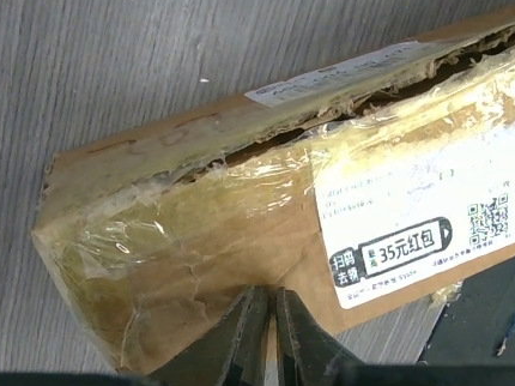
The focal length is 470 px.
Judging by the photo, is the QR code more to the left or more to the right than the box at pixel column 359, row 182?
right
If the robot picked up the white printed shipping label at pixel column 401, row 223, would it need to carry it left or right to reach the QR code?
right
